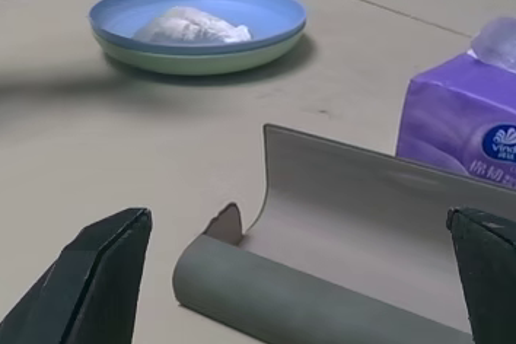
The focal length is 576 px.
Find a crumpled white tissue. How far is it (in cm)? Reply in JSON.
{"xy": [194, 25], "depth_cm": 44.7}
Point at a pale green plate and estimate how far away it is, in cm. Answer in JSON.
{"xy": [217, 59], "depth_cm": 43.8}
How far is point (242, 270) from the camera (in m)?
0.234
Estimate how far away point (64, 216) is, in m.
0.304
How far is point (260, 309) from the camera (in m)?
0.228
